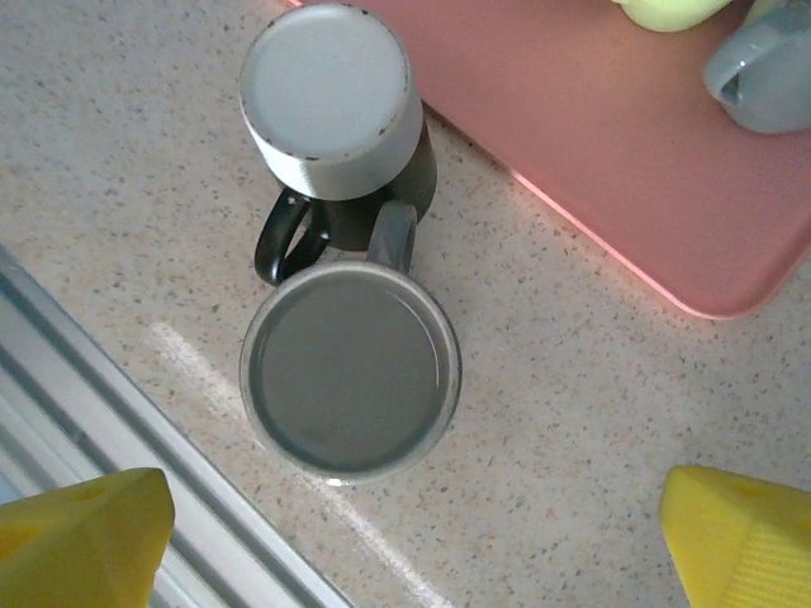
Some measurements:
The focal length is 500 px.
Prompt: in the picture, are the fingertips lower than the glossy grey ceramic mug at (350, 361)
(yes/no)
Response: Yes

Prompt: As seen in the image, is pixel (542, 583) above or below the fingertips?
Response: Below

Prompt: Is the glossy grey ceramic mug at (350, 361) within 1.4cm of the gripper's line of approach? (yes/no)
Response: No

